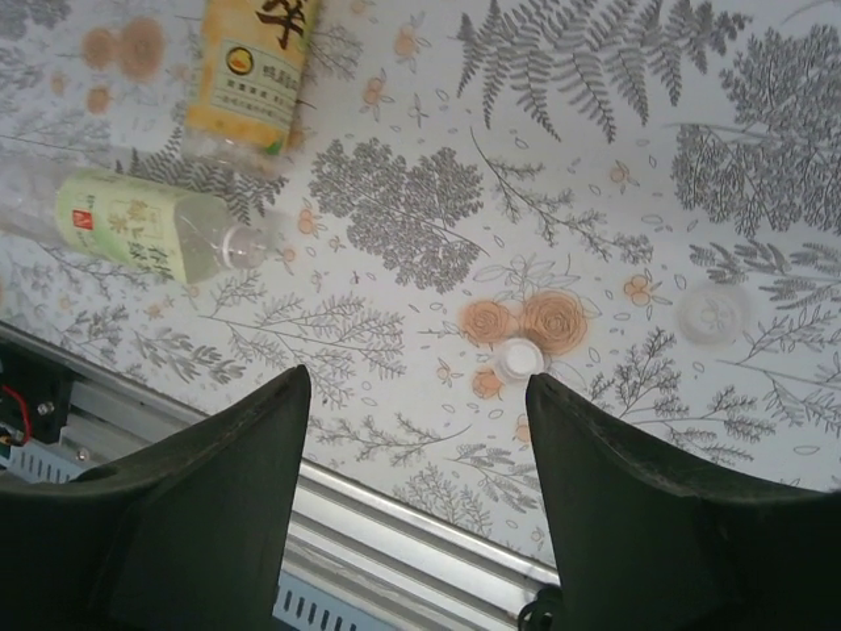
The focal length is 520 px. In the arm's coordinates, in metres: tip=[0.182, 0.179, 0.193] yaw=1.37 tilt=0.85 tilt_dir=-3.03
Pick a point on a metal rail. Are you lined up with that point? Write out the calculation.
Metal rail: pixel (396, 505)
Spot straight below the gripper: (517, 324)
Gap right in the image ≈ -0.081 m
Gap up in the image ≈ -0.130 m
Image right, in the arm's axes = (cos(yaw), sin(yaw)) = (cos(1.37), sin(1.37)) = (0.199, 0.980)
Image up, in the arm's axes = (-sin(yaw), cos(yaw)) = (-0.980, 0.199)
Move = gap right × image right + gap up × image up = -0.081 × (0.199, 0.980) + (-0.130) × (-0.980, 0.199) = (0.111, -0.105) m
New position = tip + move = (0.182, 0.179) + (0.111, -0.105) = (0.293, 0.074) m
Distance to move = √(0.111² + (-0.105)²) = 0.153 m
Lined up (within 0.02 m)? 0.153 ≥ 0.02, so no
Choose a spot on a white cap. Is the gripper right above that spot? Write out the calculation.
White cap: pixel (522, 359)
Spot straight below the gripper: (517, 324)
Gap right in the image ≈ 0.004 m
Gap up in the image ≈ -0.022 m
Image right, in the arm's axes = (cos(yaw), sin(yaw)) = (cos(1.37), sin(1.37)) = (0.199, 0.980)
Image up, in the arm's axes = (-sin(yaw), cos(yaw)) = (-0.980, 0.199)
Move = gap right × image right + gap up × image up = 0.004 × (0.199, 0.980) + (-0.022) × (-0.980, 0.199) = (0.022, 0.000) m
New position = tip + move = (0.182, 0.179) + (0.022, 0.000) = (0.204, 0.179) m
Distance to move = √(0.022² + 0.000²) = 0.022 m
Lined up (within 0.02 m)? 0.022 ≥ 0.02, so no
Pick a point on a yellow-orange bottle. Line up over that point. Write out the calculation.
Yellow-orange bottle: pixel (256, 67)
Spot straight below the gripper: (517, 324)
Gap right in the image ≈ -0.145 m
Gap up in the image ≈ 0.151 m
Image right, in the arm's axes = (cos(yaw), sin(yaw)) = (cos(1.37), sin(1.37)) = (0.199, 0.980)
Image up, in the arm's axes = (-sin(yaw), cos(yaw)) = (-0.980, 0.199)
Move = gap right × image right + gap up × image up = -0.145 × (0.199, 0.980) + 0.151 × (-0.980, 0.199) = (-0.177, -0.112) m
New position = tip + move = (0.182, 0.179) + (-0.177, -0.112) = (0.005, 0.067) m
Distance to move = √((-0.177)² + (-0.112)²) = 0.209 m
Lined up before the move (within 0.02 m)? 0.209 ≥ 0.02, so no
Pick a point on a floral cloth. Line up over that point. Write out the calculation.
Floral cloth: pixel (434, 197)
Spot straight below the gripper: (517, 324)
Gap right in the image ≈ -0.053 m
Gap up in the image ≈ 0.079 m
Image right, in the arm's axes = (cos(yaw), sin(yaw)) = (cos(1.37), sin(1.37)) = (0.199, 0.980)
Image up, in the arm's axes = (-sin(yaw), cos(yaw)) = (-0.980, 0.199)
Move = gap right × image right + gap up × image up = -0.053 × (0.199, 0.980) + 0.079 × (-0.980, 0.199) = (-0.088, -0.036) m
New position = tip + move = (0.182, 0.179) + (-0.088, -0.036) = (0.094, 0.143) m
Distance to move = √((-0.088)² + (-0.036)²) = 0.095 m
Lined up before the move (within 0.02 m)? 0.095 ≥ 0.02, so no
